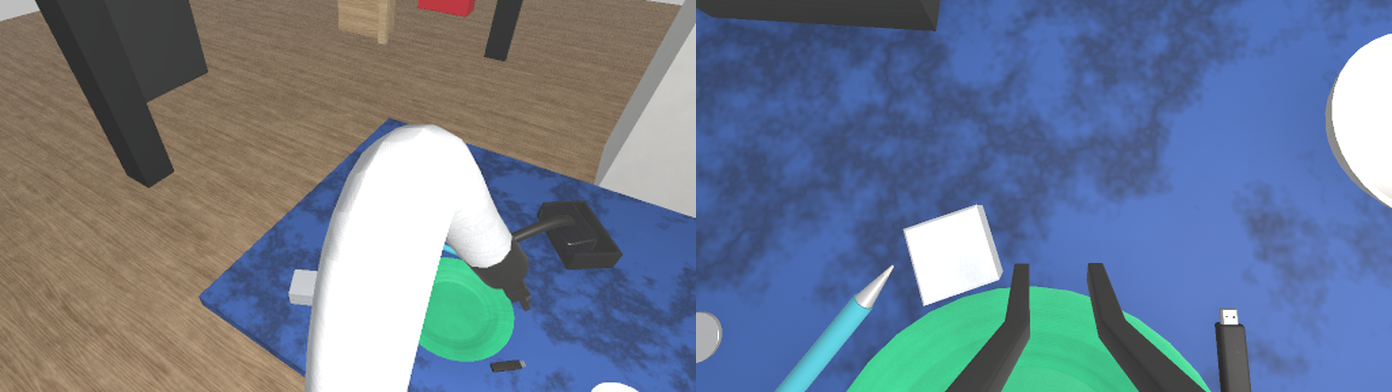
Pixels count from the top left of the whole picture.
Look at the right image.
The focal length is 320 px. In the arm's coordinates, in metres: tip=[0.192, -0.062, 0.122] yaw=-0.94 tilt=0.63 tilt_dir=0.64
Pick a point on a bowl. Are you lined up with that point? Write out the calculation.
Bowl: at (1375, 119)
Spot straight below the gripper: (1049, 255)
Offset right in the image ≈ 0.171 m
Offset up in the image ≈ 0.067 m
Image right, in the arm's axes = (cos(yaw), sin(yaw)) = (cos(-0.94), sin(-0.94)) = (0.590, -0.808)
Image up, in the arm's axes = (-sin(yaw), cos(yaw)) = (0.808, 0.590)
Move = offset right × image right + offset up × image up = 0.171 × (0.590, -0.808) + 0.067 × (0.808, 0.590) = (0.155, -0.099) m
Target = tip + move = (0.192, -0.062) + (0.155, -0.099) = (0.347, -0.161) m
Distance to move = √(0.155² + (-0.099)²) = 0.184 m
Lined up (within 0.02 m)? 0.184 ≥ 0.02, so no
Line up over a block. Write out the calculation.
Block: at (953, 253)
Spot straight below the gripper: (1049, 255)
Offset right in the image ≈ -0.043 m
Offset up in the image ≈ 0.004 m
Image right, in the arm's axes = (cos(yaw), sin(yaw)) = (cos(-0.94), sin(-0.94)) = (0.590, -0.808)
Image up, in the arm's axes = (-sin(yaw), cos(yaw)) = (0.808, 0.590)
Move = offset right × image right + offset up × image up = -0.043 × (0.590, -0.808) + 0.004 × (0.808, 0.590) = (-0.022, 0.037) m
Target = tip + move = (0.192, -0.062) + (-0.022, 0.037) = (0.170, -0.025) m
Distance to move = √((-0.022)² + 0.037²) = 0.043 m
Lined up before moving (within 0.02 m)? 0.043 ≥ 0.02, so no
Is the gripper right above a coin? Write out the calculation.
Coin: at (696, 337)
Spot straight below the gripper: (1049, 255)
Offset right in the image ≈ -0.170 m
Offset up in the image ≈ -0.037 m
Image right, in the arm's axes = (cos(yaw), sin(yaw)) = (cos(-0.94), sin(-0.94)) = (0.590, -0.808)
Image up, in the arm's axes = (-sin(yaw), cos(yaw)) = (0.808, 0.590)
Move = offset right × image right + offset up × image up = -0.170 × (0.590, -0.808) + (-0.037) × (0.808, 0.590) = (-0.130, 0.116) m
Target = tip + move = (0.192, -0.062) + (-0.130, 0.116) = (0.062, 0.054) m
Distance to move = √((-0.130)² + 0.116²) = 0.174 m
Lined up (within 0.02 m)? 0.174 ≥ 0.02, so no
